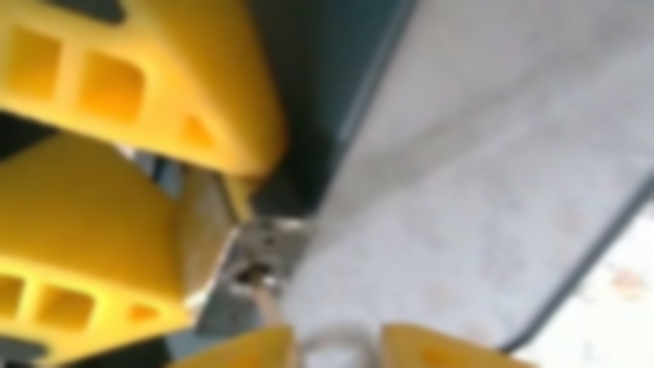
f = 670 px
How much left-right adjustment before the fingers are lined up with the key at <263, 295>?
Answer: Left: 1.2 centimetres.
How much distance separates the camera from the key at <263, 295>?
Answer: ~11.1 centimetres.
